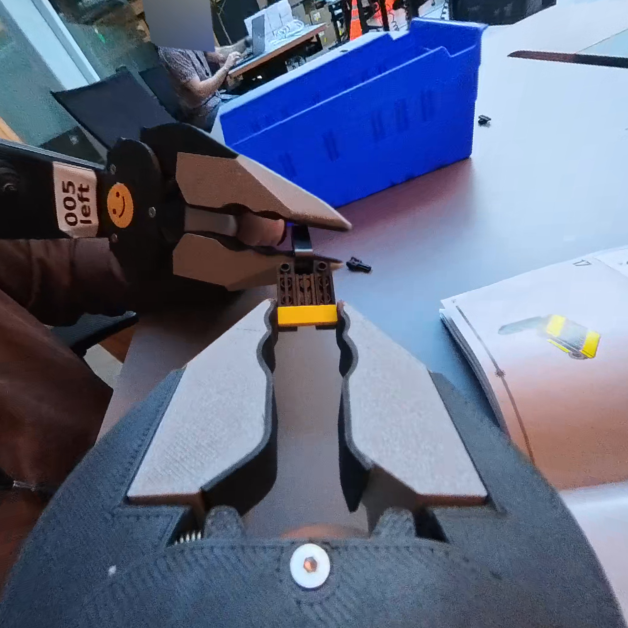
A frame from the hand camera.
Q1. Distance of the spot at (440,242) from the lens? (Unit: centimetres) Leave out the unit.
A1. 27.9

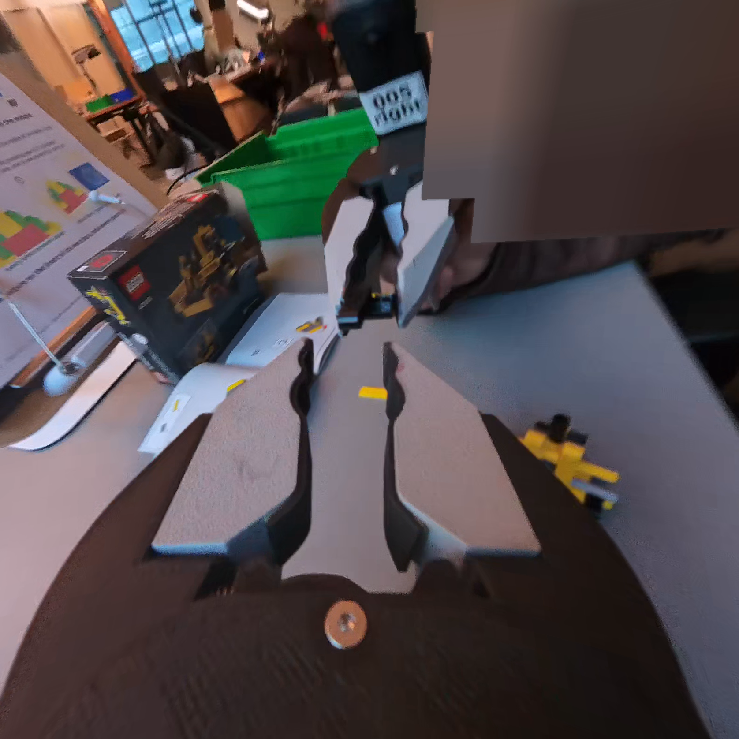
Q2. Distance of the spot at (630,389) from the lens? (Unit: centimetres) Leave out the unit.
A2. 23.6

